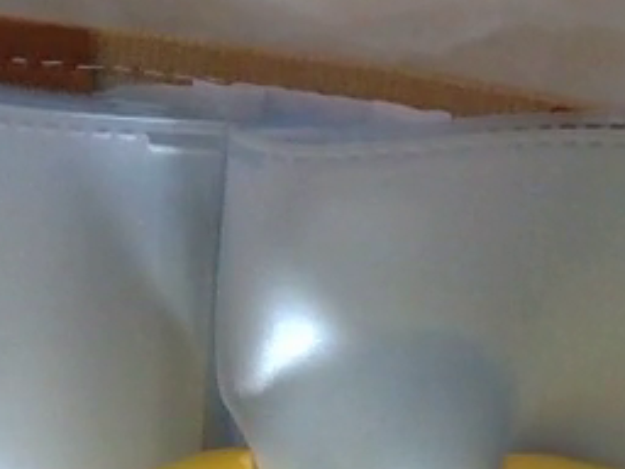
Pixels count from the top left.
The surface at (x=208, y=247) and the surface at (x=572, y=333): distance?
Around 34 millimetres, point to point.
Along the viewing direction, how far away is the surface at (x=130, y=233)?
I'd estimate 93 millimetres.
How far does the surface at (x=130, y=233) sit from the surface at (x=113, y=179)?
It comes to 5 millimetres.
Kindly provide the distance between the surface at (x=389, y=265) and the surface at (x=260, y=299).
Around 12 millimetres.
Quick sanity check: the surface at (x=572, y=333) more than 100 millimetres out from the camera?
No
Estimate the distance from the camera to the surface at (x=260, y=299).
About 89 millimetres from the camera.
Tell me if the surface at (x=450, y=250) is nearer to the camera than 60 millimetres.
No
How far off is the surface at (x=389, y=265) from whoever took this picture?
Looks like 85 millimetres.
